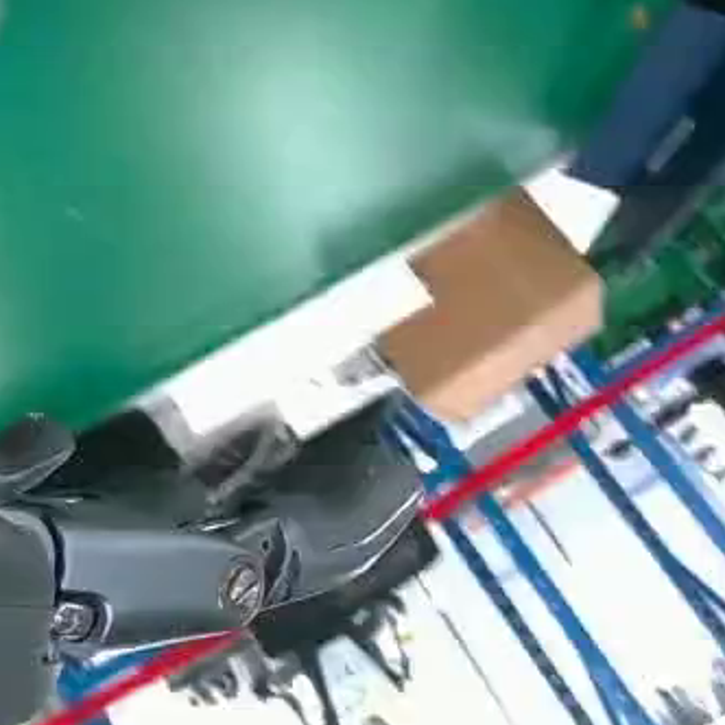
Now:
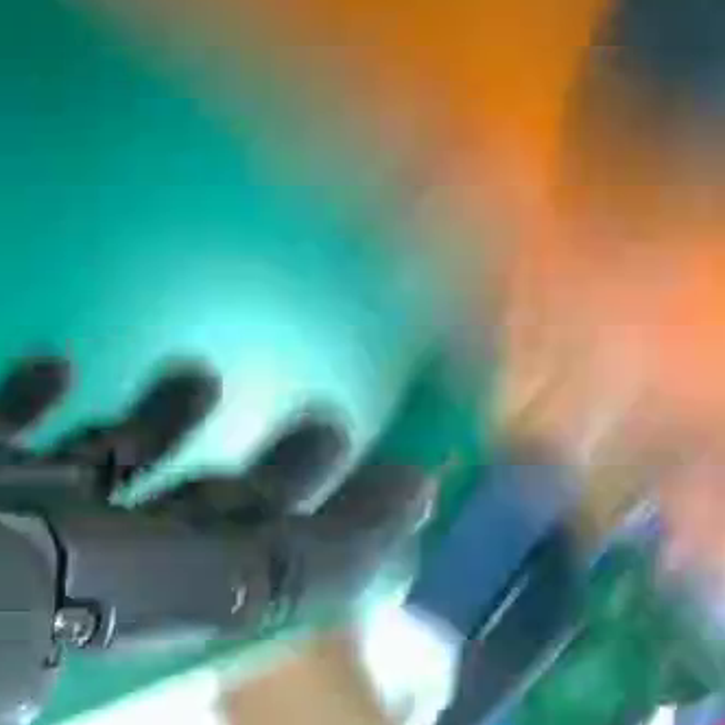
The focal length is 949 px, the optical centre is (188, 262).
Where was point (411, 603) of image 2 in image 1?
[574, 166]
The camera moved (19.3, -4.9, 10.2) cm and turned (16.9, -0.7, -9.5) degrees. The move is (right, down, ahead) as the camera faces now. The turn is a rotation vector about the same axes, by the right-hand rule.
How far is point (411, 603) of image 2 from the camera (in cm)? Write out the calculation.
Match in image 1: (574, 166)
Lens distortion: small
With the camera's turn undone = (574, 166) rotated by (-16.9, 0.7, 9.5) degrees = (584, 516)
Shift in x = 584 - 411 = 173 px
Pixels from centre = 584 - 188 = 396 px
Depth = (focal length × move right - pixels from centre × move ahead) / shift = (949 × 19.3 - 396 × 10.2) / 173 = (18315.7 - 4039.2) / 173 = 14276.5 / 173 = 82.5 cm
